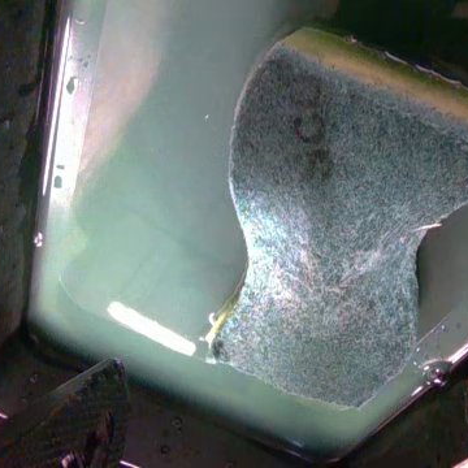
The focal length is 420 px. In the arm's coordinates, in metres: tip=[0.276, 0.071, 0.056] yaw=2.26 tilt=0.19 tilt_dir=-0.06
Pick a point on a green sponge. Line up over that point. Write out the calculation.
Green sponge: at (347, 221)
Where the gripper would land: (310, 285)
Error right in the picture ≈ 0.008 m
Error up in the picture ≈ 0.024 m
Picture right, in the arm's axes = (cos(yaw), sin(yaw)) = (cos(2.26), sin(2.26)) = (-0.636, 0.772)
Picture up, in the arm's axes = (-sin(yaw), cos(yaw)) = (-0.772, -0.636)
Move = error right × picture right + error up × picture up = 0.008 × (-0.636, 0.772) + 0.024 × (-0.772, -0.636) = (-0.024, -0.009) m
New position = tip + move = (0.276, 0.071) + (-0.024, -0.009) = (0.252, 0.062) m
Distance to move = √((-0.024)² + (-0.009)²) = 0.026 m
Lined up before moving (within 0.02 m)? 0.026 ≥ 0.02, so no
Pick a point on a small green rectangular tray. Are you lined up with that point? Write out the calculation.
Small green rectangular tray: at (154, 156)
Where the gripper would land: (310, 285)
Error right in the picture ≈ -0.057 m
Error up in the picture ≈ 0.024 m
Picture right, in the arm's axes = (cos(yaw), sin(yaw)) = (cos(2.26), sin(2.26)) = (-0.636, 0.772)
Picture up, in the arm's axes = (-sin(yaw), cos(yaw)) = (-0.772, -0.636)
Move = error right × picture right + error up × picture up = -0.057 × (-0.636, 0.772) + 0.024 × (-0.772, -0.636) = (0.018, -0.059) m
New position = tip + move = (0.276, 0.071) + (0.018, -0.059) = (0.294, 0.012) m
Distance to move = √(0.018² + (-0.059)²) = 0.062 m
Lined up (within 0.02 m)? 0.062 ≥ 0.02, so no
